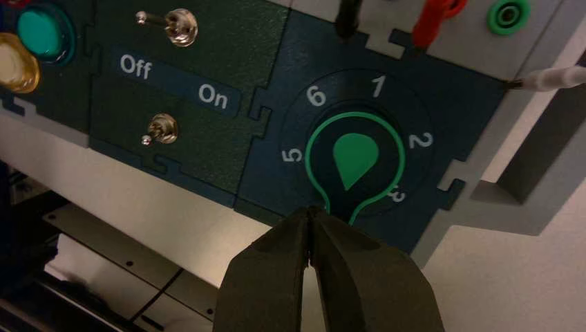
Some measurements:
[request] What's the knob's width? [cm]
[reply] 4.1 cm
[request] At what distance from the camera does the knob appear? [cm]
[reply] 12.3 cm
